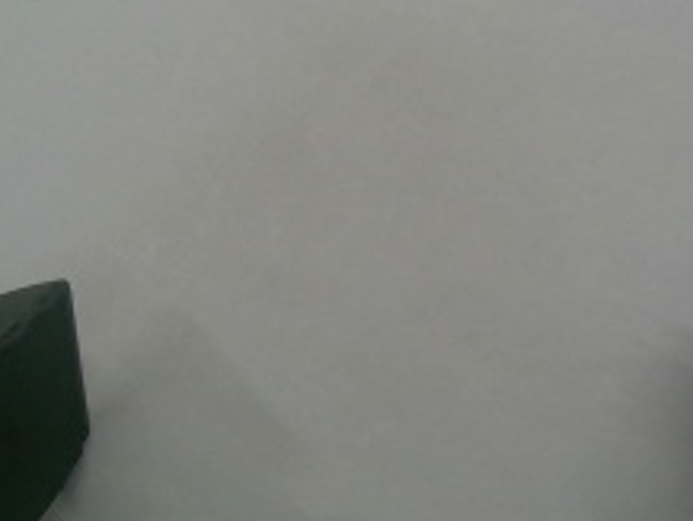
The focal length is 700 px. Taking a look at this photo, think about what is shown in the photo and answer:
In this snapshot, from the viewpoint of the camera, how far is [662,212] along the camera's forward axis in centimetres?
11.3

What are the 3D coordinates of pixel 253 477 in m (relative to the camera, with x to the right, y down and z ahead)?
(-0.013, 0.030, 0.095)

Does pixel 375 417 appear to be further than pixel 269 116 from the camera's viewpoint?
No

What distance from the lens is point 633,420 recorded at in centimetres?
9.8

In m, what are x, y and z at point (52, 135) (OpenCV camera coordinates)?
(-0.051, -0.022, 0.121)

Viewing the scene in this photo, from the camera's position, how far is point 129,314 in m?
0.106

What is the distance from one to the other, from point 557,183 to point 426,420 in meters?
0.046

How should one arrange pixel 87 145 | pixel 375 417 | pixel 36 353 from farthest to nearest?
pixel 87 145
pixel 375 417
pixel 36 353

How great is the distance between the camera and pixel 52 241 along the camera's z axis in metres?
0.112

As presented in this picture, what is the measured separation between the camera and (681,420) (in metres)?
0.098

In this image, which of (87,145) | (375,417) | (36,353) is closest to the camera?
(36,353)

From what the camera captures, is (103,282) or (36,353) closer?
(36,353)

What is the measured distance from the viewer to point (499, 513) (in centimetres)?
9.3

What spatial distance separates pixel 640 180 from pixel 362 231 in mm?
48

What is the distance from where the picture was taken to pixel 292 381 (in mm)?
101

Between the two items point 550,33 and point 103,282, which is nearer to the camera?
point 103,282

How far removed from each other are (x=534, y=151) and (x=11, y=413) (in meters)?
0.089

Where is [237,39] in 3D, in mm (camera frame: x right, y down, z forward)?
(-20, -41, 131)

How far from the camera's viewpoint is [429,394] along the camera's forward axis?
0.328ft

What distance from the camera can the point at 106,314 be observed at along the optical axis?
106 millimetres

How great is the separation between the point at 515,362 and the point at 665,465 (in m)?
0.024

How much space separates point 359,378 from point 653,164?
0.063 metres

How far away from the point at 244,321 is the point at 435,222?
0.113 feet
